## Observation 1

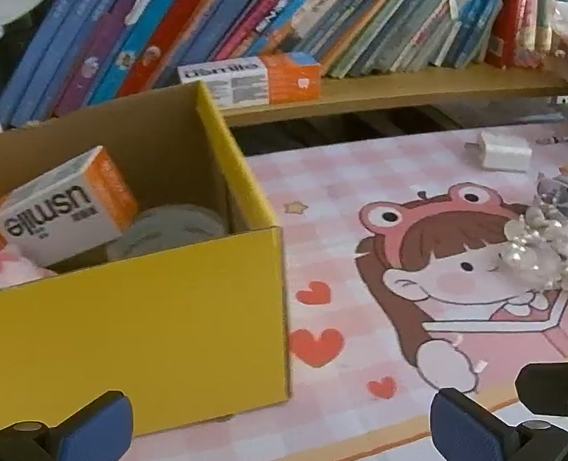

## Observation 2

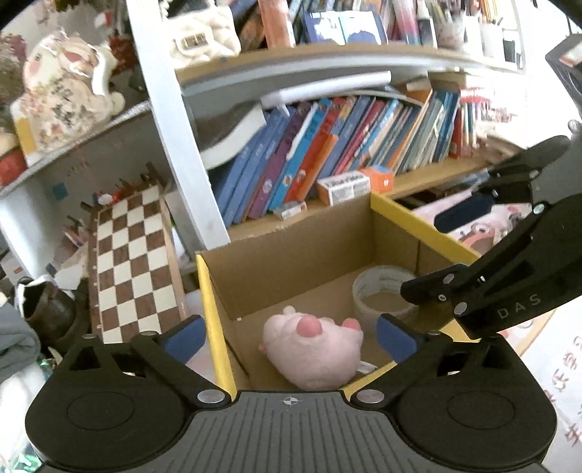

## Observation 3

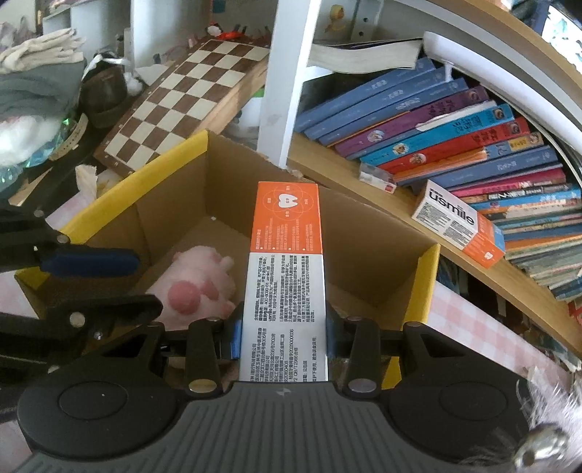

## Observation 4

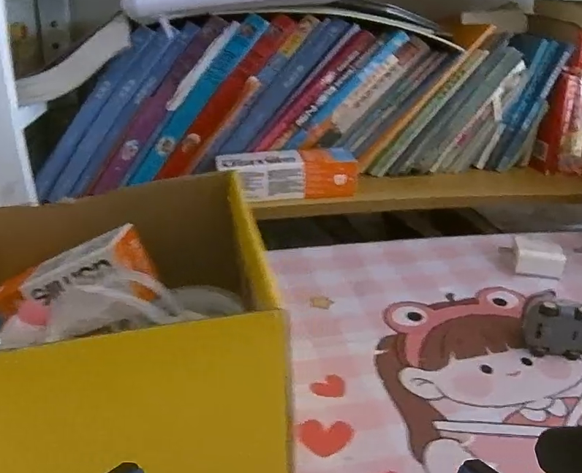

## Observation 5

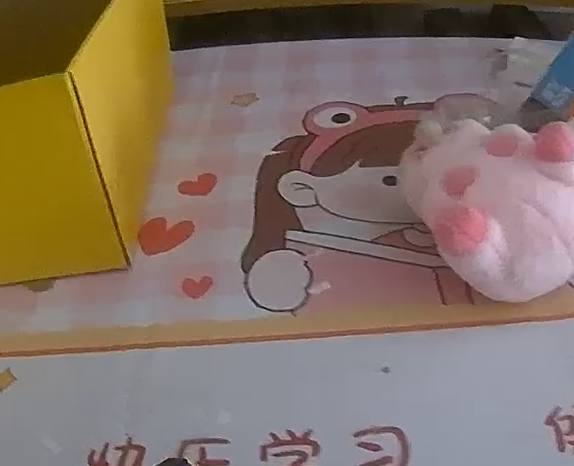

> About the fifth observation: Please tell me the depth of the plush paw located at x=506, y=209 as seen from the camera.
approx. 10.6 in
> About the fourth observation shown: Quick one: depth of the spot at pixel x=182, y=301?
approx. 15.5 in
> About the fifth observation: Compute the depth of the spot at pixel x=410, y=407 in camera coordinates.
approx. 10.6 in
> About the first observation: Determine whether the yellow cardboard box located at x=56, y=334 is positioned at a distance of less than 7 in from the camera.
nope
